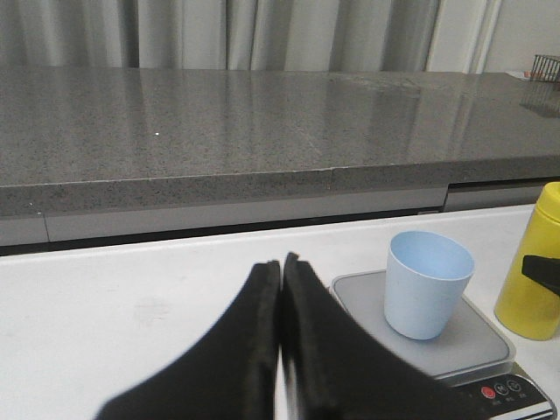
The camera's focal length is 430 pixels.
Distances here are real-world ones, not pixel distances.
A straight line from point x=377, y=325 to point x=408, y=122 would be 19 inches long.
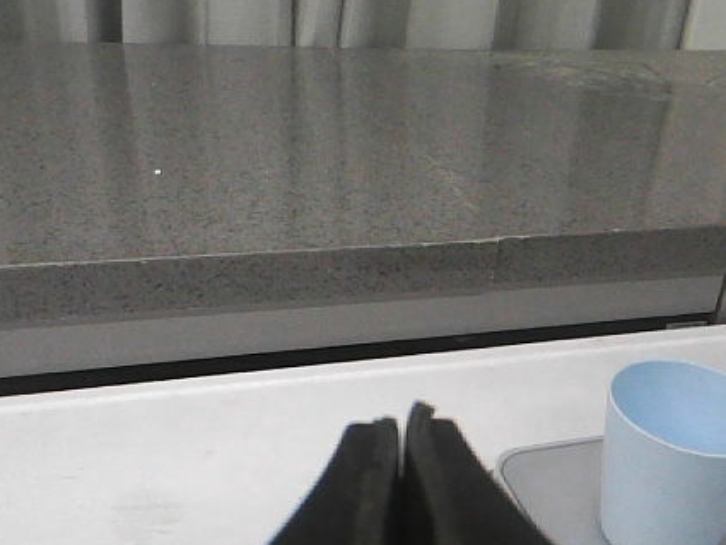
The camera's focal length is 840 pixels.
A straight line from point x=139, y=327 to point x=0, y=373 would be 4 inches long.
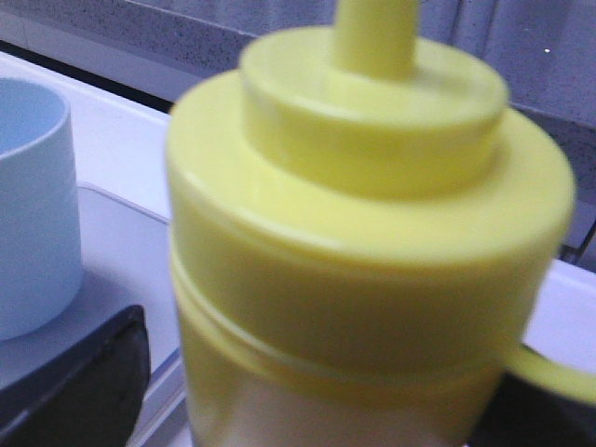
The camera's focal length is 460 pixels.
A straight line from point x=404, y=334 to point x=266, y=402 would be 1 inch long.
